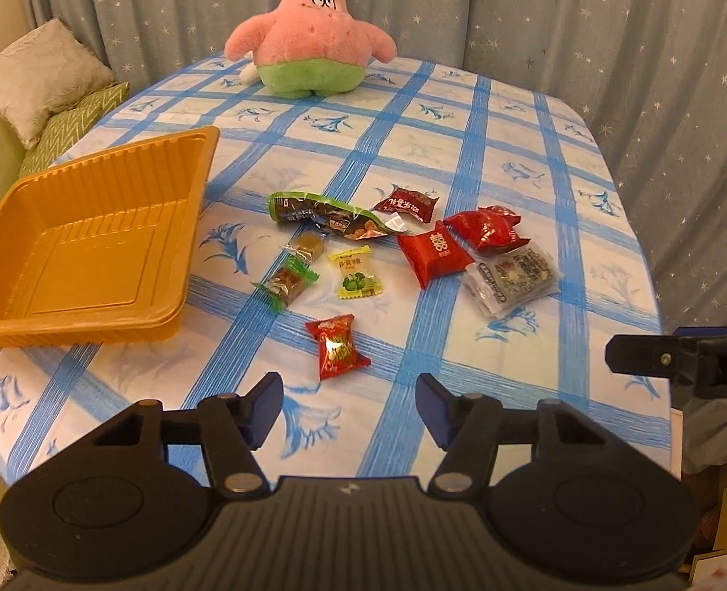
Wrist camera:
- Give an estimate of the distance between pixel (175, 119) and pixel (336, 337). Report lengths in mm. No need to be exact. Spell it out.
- four hundred forty-one millimetres
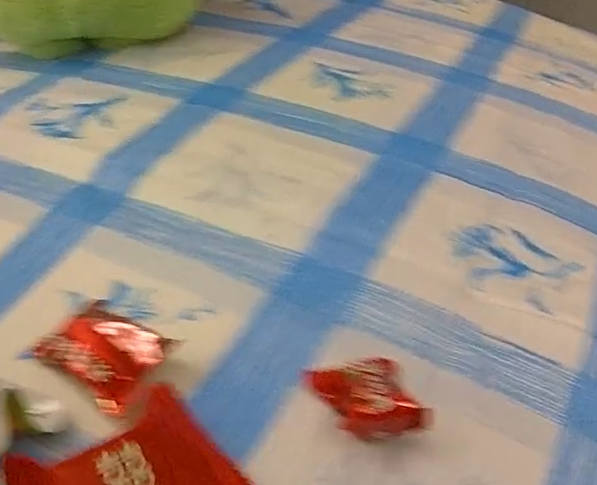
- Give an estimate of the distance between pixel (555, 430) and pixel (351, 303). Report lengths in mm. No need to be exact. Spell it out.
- eighty-nine millimetres
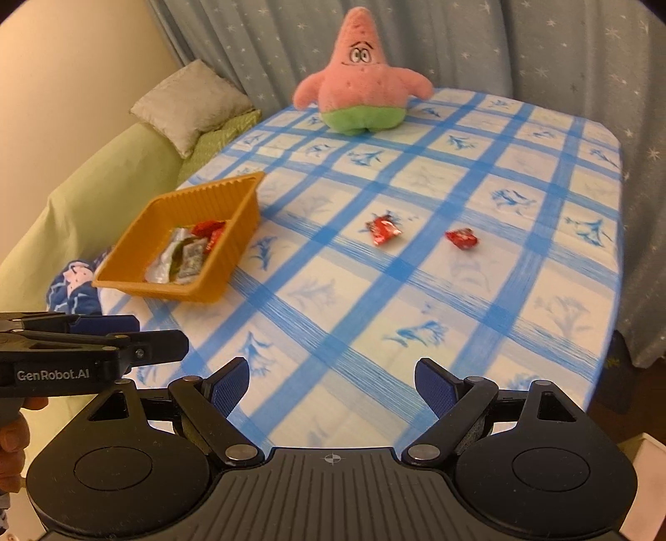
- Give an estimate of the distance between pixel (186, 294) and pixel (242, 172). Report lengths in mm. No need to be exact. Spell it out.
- three hundred seventy-six millimetres
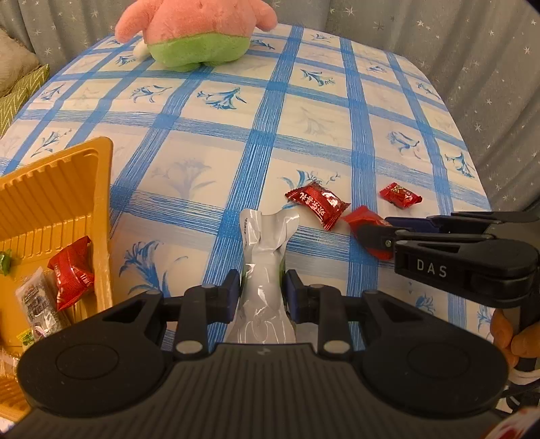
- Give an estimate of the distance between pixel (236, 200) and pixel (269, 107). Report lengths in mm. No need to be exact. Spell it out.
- one hundred forty-five millimetres
